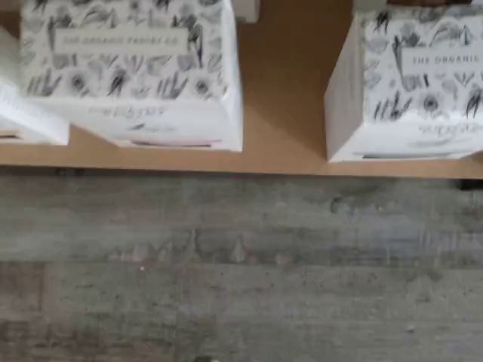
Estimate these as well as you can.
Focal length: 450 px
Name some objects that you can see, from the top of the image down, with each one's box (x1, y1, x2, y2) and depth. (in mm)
1. white patterned box: [22, 0, 243, 152]; 256 mm
2. white patterned box: [325, 6, 483, 162]; 246 mm
3. white patterned box: [0, 27, 69, 145]; 360 mm

